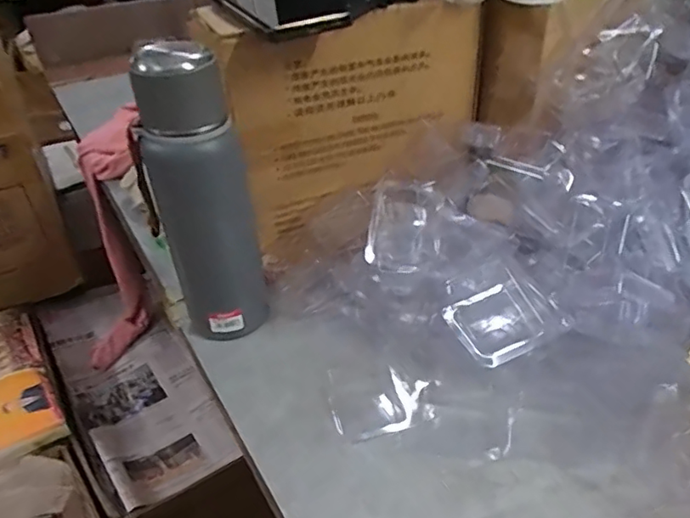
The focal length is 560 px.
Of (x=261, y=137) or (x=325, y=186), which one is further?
(x=325, y=186)

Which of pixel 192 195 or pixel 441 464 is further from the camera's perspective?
pixel 192 195

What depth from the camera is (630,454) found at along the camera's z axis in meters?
0.430

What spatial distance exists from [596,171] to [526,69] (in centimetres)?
13.0

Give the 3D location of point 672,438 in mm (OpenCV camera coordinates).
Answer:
(257, 141, 415)

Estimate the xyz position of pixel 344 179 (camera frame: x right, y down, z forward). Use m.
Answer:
(0.001, -0.090, 0.650)

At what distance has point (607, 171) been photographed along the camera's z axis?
1.907 ft

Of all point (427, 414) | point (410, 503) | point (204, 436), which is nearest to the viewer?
point (410, 503)

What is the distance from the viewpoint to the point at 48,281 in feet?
3.764

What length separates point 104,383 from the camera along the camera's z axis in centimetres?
104.3

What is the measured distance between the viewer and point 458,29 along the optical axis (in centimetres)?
60.0

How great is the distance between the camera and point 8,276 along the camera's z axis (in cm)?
109.5

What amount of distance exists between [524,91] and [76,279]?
972 mm

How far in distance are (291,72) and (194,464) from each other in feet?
2.061

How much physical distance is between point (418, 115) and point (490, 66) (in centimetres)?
9.5

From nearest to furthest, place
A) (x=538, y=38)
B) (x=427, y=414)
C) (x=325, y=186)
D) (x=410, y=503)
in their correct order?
(x=410, y=503), (x=427, y=414), (x=538, y=38), (x=325, y=186)

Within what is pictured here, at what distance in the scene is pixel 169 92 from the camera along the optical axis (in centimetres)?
44.8

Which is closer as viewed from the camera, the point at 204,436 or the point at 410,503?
the point at 410,503

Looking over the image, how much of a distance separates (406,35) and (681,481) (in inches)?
18.72

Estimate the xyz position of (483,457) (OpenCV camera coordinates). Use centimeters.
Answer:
(11.8, 16.7, 45.4)

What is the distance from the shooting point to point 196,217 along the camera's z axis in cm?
54.0

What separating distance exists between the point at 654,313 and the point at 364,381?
261mm

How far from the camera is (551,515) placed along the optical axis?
41.2 centimetres
